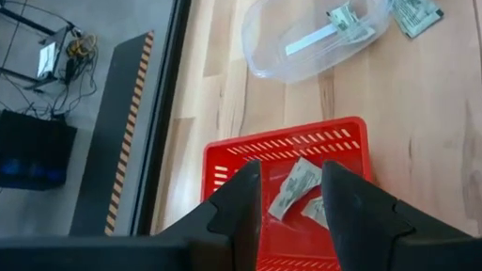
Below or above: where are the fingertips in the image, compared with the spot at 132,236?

above

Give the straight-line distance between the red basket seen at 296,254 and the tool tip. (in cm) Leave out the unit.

18.2

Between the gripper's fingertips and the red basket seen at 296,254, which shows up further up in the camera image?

the gripper's fingertips

